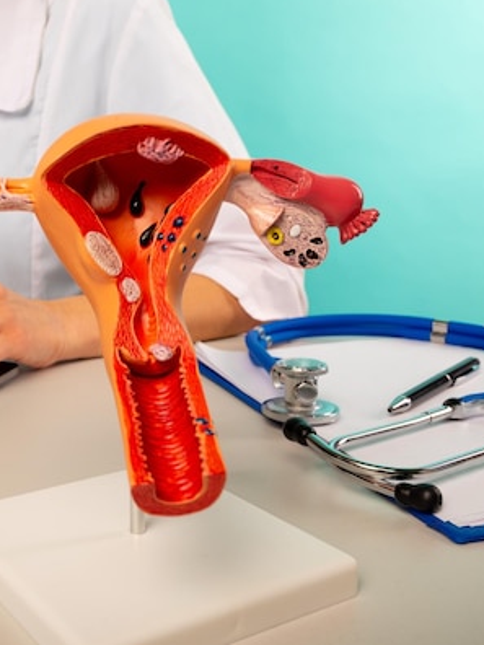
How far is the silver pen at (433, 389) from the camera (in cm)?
63.9
